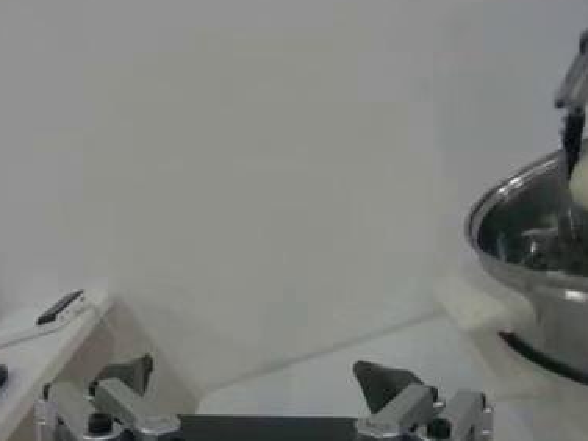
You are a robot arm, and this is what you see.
The picture puts the spot at pixel (332, 69) at a depth of 66 centimeters.
The distance of the spot at pixel (507, 43) from the spot at pixel (293, 103) is about 26 centimeters.
Comparing how far the spot at pixel (32, 276) and the spot at pixel (507, 43) are from the camera, the nearer is the spot at pixel (507, 43).
